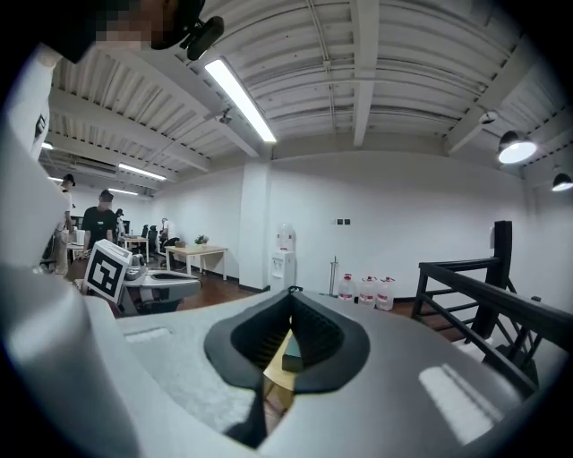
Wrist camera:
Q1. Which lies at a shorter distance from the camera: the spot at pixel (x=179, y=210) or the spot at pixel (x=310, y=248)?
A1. the spot at pixel (x=310, y=248)

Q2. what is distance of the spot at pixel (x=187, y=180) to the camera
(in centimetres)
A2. 327 centimeters

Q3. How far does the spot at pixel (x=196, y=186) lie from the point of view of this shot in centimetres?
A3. 311 centimeters

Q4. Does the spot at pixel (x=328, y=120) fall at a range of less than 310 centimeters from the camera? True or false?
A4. true

